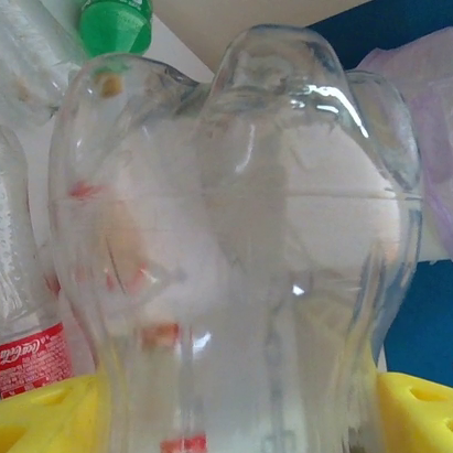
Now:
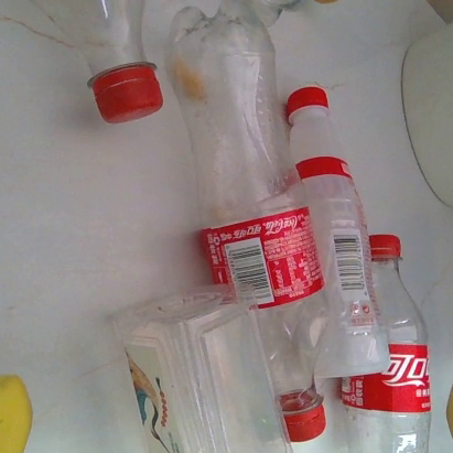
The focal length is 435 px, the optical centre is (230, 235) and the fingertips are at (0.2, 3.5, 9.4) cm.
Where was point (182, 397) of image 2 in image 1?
out of view
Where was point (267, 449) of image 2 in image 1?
out of view
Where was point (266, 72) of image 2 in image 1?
[11, 189]
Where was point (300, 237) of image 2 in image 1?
[43, 361]
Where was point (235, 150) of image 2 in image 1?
out of view
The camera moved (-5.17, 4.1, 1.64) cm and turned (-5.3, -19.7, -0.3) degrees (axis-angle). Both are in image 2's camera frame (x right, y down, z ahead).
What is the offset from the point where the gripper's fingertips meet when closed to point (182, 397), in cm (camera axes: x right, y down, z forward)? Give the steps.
Match in image 1: out of view, so can't triangulate
Estimated depth ≈ 17.8 cm
Right of the camera = (x - centre x) · depth / focal length = (182 - 230) · 17.8 / 435 = -2.0 cm
Down from the camera = (y - centre y) · depth / focal length = (397 - 235) · 17.8 / 435 = 6.6 cm
Offset = (right, down, depth) - fingertips = (-2.0, 6.6, 17.8) - (0.2, 3.5, 9.4) = (-2.2, 3.1, 8.4) cm
Between the fingers? no
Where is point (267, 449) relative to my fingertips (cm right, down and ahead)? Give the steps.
Match in image 1: out of view, so can't triangulate
Estimated depth ≈ 19.8 cm
Right of the camera = (x - centre x) · depth / focal length = (267 - 230) · 19.8 / 435 = 1.7 cm
Down from the camera = (y - centre y) · depth / focal length = (449 - 235) · 19.8 / 435 = 9.7 cm
Offset = (right, down, depth) - fingertips = (1.7, 9.7, 19.8) - (0.2, 3.5, 9.4) = (1.5, 6.2, 10.4) cm
Between the fingers? no
